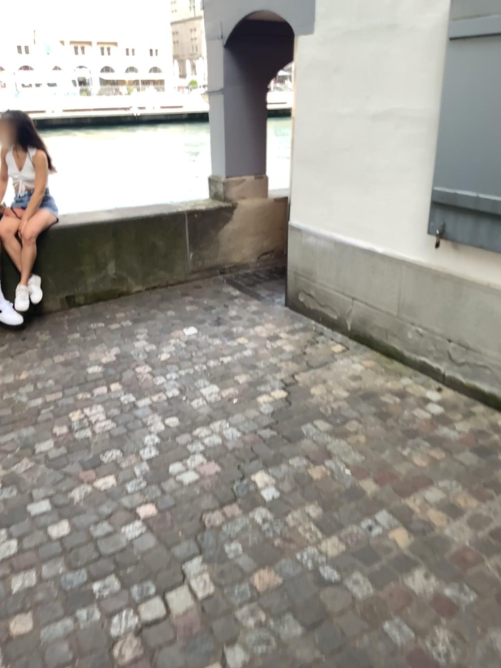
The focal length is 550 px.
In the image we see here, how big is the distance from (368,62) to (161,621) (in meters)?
3.10

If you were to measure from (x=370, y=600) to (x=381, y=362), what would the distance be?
73.5 inches

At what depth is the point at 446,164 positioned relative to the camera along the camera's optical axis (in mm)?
2895

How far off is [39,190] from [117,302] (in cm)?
109

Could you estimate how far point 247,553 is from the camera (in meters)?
2.06

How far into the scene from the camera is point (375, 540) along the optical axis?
2.09 metres

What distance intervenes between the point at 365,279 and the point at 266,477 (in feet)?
5.64

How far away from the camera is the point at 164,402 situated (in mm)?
3154

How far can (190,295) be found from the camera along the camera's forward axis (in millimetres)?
4793

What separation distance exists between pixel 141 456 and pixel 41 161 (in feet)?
9.49

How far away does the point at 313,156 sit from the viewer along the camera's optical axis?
3924 millimetres

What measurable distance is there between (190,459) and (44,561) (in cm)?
78

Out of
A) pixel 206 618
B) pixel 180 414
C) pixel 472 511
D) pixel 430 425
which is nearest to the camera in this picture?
pixel 206 618

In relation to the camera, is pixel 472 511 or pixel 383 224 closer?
pixel 472 511

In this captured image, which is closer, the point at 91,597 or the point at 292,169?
the point at 91,597

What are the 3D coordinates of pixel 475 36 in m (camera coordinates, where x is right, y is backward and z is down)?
(1.04, -2.54, -1.33)

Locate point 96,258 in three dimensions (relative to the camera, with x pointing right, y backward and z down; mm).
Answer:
(-1305, -4719, -584)

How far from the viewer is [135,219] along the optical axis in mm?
4824

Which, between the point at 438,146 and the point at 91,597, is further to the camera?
the point at 438,146

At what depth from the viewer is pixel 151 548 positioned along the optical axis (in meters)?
2.11

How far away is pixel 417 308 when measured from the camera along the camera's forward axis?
334 centimetres

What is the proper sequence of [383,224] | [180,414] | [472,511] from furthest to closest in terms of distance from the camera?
[383,224], [180,414], [472,511]

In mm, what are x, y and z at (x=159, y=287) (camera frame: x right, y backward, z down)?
(-813, -4980, -357)
